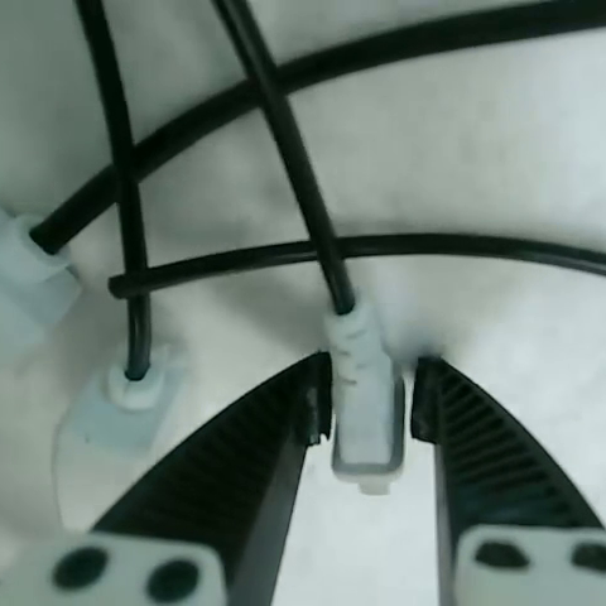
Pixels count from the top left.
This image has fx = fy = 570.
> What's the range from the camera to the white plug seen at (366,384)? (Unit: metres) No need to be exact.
About 0.11 metres.
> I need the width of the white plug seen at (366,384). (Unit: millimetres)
That'd be about 15 millimetres.
